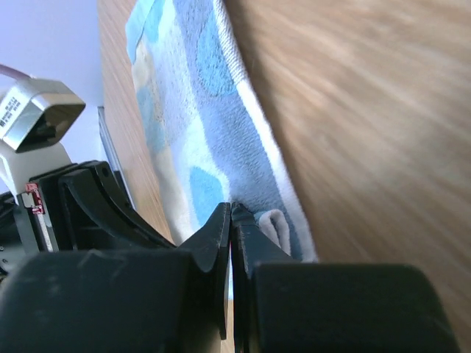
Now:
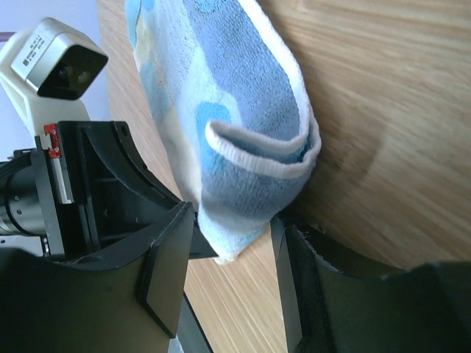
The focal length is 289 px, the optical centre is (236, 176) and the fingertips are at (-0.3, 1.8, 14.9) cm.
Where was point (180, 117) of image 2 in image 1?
[175, 161]
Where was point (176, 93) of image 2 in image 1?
[173, 138]
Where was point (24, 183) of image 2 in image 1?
[8, 233]
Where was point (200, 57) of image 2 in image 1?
[199, 128]
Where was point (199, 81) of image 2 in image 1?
[198, 150]
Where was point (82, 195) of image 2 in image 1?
[68, 244]
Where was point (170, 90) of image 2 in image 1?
[167, 131]
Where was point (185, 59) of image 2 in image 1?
[184, 117]
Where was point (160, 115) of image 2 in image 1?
[154, 148]
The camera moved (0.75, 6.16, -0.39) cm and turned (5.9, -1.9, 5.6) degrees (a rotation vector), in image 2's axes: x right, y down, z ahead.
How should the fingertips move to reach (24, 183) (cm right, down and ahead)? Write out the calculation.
In image 1: (8, 233)
Lens distortion: small
Corrected for the turn = (8, 233) rotated by (-5.9, 1.9, -5.6) degrees = (25, 285)
Parallax in y = 285 - 183 = 102 px
Pixels from centre = 285 - 176 = 109 px
Depth = (focal length * move down - pixels from centre * move ahead) / parallax = (289 * 6.16 - 109 * (-0.39)) / 102 = (1780.24 - (-42.51)) / 102 = 1822.75 / 102 = 17.9 cm
Right of the camera ~ -13.3 cm
Down from the camera ~ 0.5 cm
From the fingertips = (right, down, depth) - fingertips = (-13.3, 0.5, 17.9) - (-0.3, 1.8, 14.9) = (-13.0, -1.3, 3.0) cm
Between the fingers? no
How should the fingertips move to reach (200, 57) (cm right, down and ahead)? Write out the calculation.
In image 1: (199, 128)
Lens distortion: small
Corrected for the turn = (199, 128) rotated by (-5.9, 1.9, -5.6) degrees = (206, 162)
Parallax in y = 162 - 57 = 105 px
Pixels from centre = 162 - 176 = -14 px
Depth = (focal length * move down - pixels from centre * move ahead) / parallax = (289 * 6.16 - (-14) * (-0.39)) / 105 = (1780.24 - 5.46) / 105 = 1774.78 / 105 = 16.9 cm
Right of the camera = (x - centre x) * depth / focal length = (200 - 236) * 16.9 / 289 = -2.1 cm
Down from the camera = (y - centre y) * depth / focal length = (57 - 176) * 16.9 / 289 = -7.0 cm
From the fingertips = (right, down, depth) - fingertips = (-2.1, -7.0, 16.9) - (-0.3, 1.8, 14.9) = (-1.8, -8.8, 2.0) cm
Between the fingers? no
